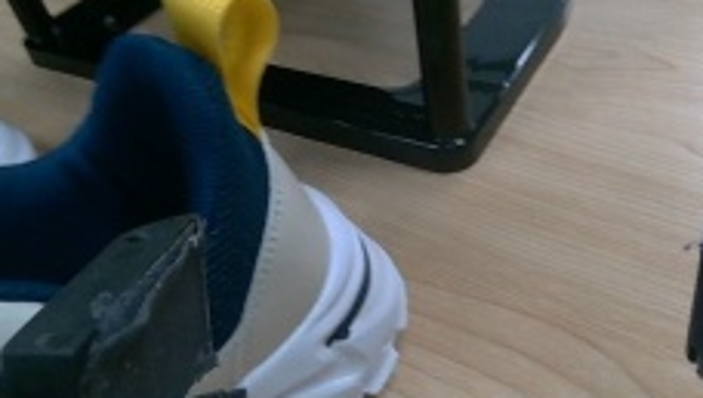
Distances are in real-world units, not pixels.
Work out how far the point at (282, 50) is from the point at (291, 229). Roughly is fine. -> 0.20 metres
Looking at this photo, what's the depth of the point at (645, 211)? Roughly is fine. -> 0.23 metres
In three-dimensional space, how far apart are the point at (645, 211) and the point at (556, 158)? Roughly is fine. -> 0.04 metres
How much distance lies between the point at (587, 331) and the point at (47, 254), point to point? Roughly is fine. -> 0.15 metres
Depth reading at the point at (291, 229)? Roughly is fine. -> 0.16 metres
